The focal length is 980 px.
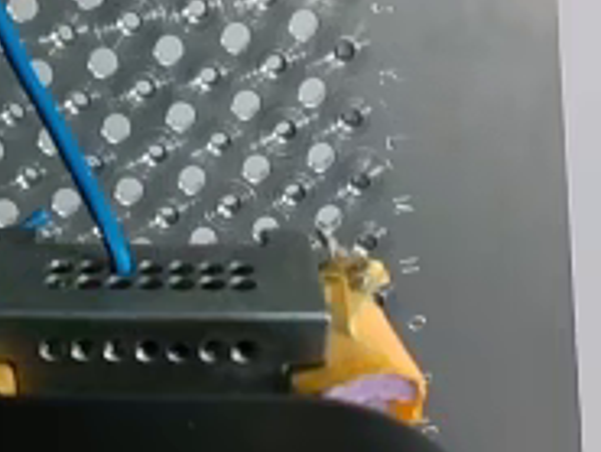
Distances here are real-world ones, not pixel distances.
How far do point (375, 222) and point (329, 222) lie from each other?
0.015 metres

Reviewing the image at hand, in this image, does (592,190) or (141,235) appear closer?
(141,235)

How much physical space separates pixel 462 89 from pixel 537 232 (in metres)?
0.057

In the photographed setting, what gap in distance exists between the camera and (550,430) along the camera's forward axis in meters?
0.372

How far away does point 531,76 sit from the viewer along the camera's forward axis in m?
0.333

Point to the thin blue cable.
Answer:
[30,79]

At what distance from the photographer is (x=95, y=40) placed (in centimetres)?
30.9

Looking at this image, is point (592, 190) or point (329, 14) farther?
point (592, 190)

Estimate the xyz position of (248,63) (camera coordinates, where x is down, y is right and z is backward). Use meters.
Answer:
(-0.053, -0.017, -0.319)

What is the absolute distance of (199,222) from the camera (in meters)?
0.333

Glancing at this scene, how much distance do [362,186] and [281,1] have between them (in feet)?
0.221

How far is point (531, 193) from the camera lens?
0.344m

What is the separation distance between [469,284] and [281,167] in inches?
3.08

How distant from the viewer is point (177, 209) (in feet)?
1.082

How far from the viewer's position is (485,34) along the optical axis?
1.070 ft

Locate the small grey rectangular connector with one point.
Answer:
(151,294)

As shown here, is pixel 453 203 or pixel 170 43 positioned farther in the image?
pixel 453 203

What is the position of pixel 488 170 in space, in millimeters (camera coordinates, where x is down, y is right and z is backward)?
(-18, 62, -340)

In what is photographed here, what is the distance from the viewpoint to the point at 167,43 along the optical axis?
312 mm
